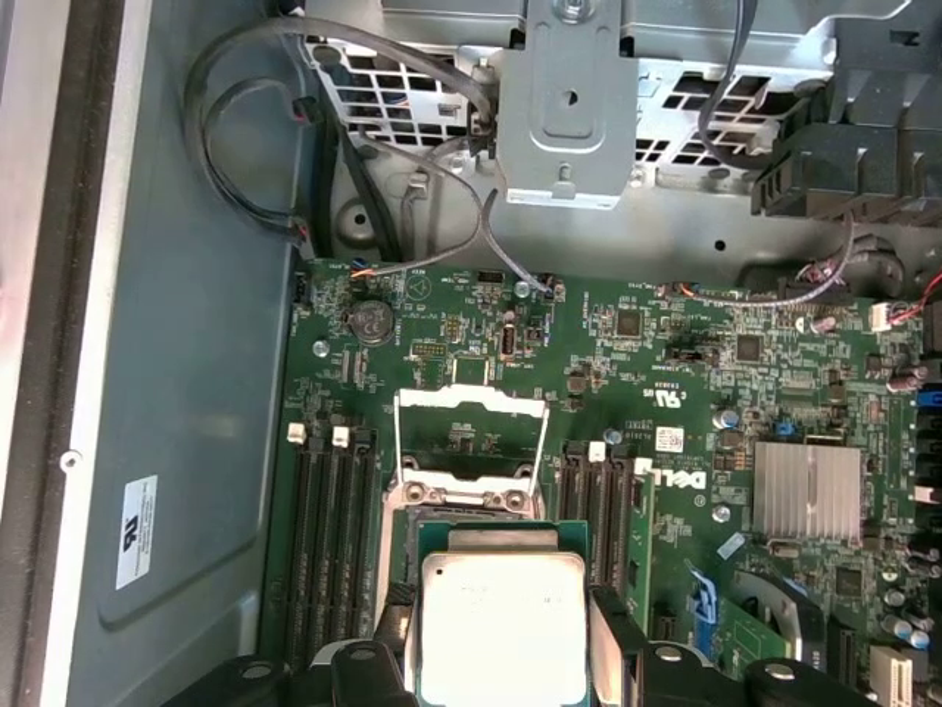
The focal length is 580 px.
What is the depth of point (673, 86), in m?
0.222
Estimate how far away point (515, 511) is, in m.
0.268
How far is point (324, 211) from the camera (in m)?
0.301
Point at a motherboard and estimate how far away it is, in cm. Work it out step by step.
Position in the image: (733, 448)
Opposite edges: (277, 461), (916, 501)
Size in the image = √((916 - 277)² + (501 - 461)²) = 640 px
Real size ≈ 30.3 cm
Depth = focal length × real size / size in the image = 580 × 30.3 / 640 = 27.5 cm
